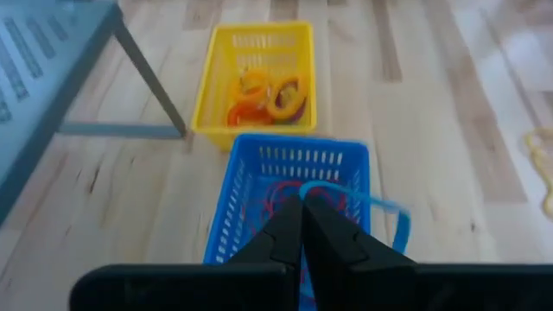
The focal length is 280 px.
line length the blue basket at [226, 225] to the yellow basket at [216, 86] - 6.1 in
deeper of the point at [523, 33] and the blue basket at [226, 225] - The point at [523, 33]
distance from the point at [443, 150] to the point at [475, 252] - 4.0 in
